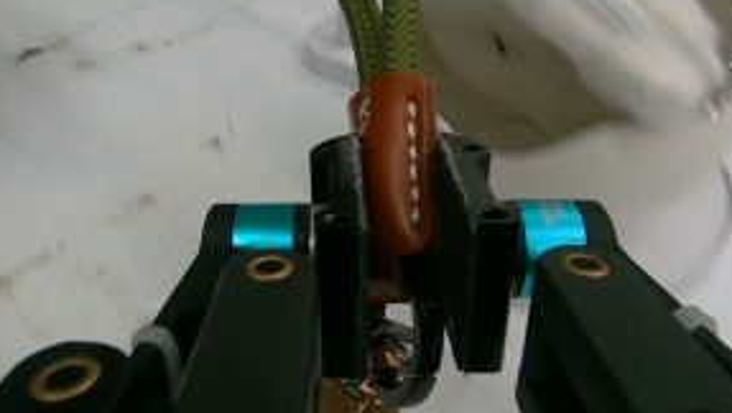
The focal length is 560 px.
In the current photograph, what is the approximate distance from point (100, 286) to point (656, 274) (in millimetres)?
226

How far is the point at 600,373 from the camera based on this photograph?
5.8 cm

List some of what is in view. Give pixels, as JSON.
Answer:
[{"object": "keyring", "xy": [391, 172]}]

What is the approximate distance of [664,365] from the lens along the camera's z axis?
5.7cm

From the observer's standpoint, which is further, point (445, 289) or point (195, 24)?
point (195, 24)

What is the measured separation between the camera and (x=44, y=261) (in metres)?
0.238

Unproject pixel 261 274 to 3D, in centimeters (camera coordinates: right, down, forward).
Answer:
(-1.4, 0.9, 7.5)

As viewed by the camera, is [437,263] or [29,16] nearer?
[437,263]

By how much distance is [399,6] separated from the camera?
11.0cm

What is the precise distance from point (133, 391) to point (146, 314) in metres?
0.176

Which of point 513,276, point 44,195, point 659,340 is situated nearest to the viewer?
point 659,340

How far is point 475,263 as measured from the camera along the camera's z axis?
8.4 cm

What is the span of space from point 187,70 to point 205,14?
7.6cm

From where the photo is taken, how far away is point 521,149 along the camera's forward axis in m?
0.180

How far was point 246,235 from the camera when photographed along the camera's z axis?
0.292 ft

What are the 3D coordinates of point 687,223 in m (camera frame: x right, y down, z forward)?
(0.138, 0.007, 0.240)

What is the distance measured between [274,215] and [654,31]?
0.391ft

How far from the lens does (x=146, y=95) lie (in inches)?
12.83
